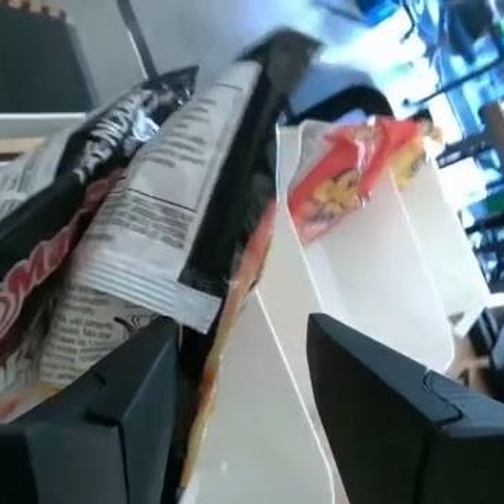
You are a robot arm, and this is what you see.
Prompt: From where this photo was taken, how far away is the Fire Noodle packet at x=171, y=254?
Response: 10.4 cm

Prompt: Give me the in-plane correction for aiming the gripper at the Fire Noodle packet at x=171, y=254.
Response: left 1.7 cm / up 2.0 cm

